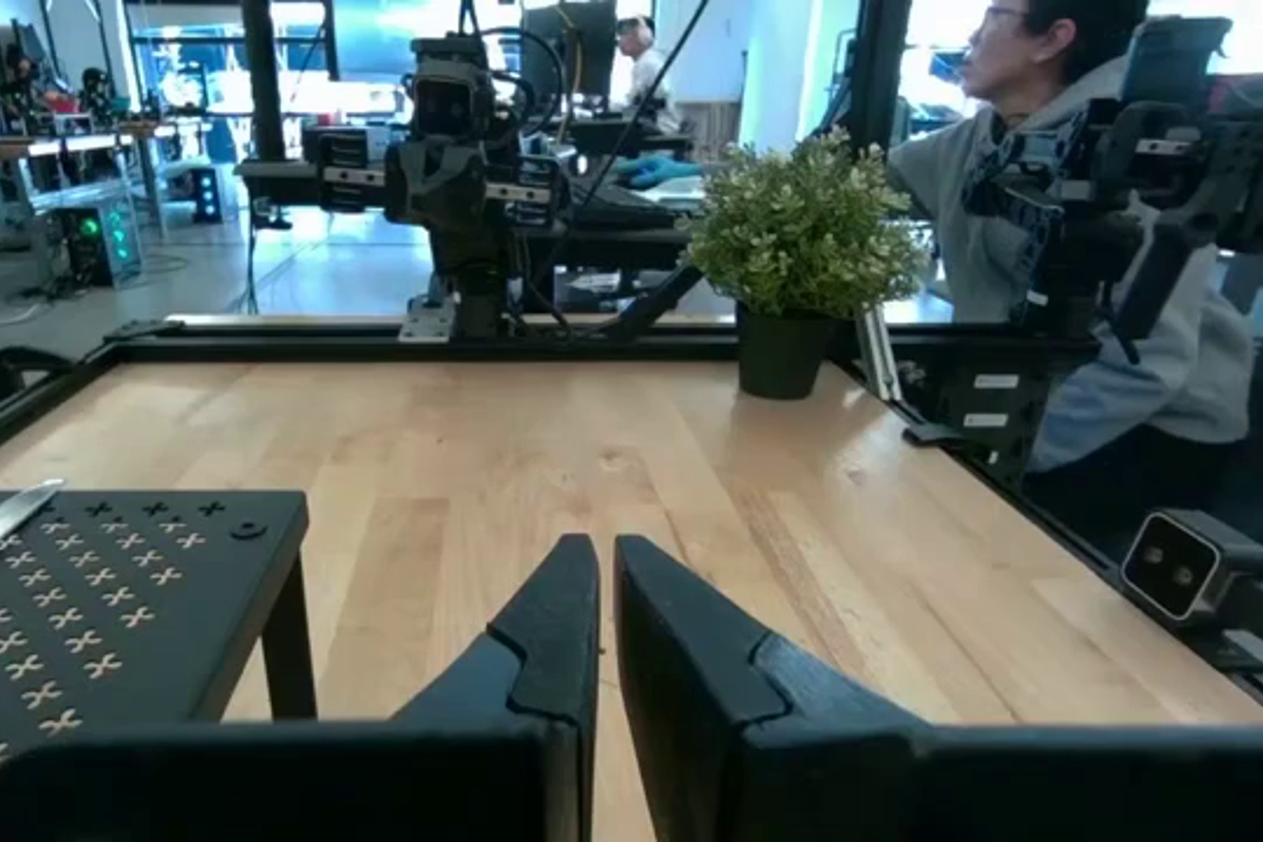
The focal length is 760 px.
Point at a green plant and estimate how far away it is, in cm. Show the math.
Position in the image: (801, 253)
Edges: (687, 253), (890, 215)
Size in the image = √((890 − 687)² + (253 − 215)²) = 207 px
Real size ≈ 15.5 cm
Depth = focal length × real size / size in the image = 760 × 15.5 / 207 = 56.9 cm
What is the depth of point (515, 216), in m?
0.618
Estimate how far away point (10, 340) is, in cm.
354.5
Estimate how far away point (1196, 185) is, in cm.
63.1
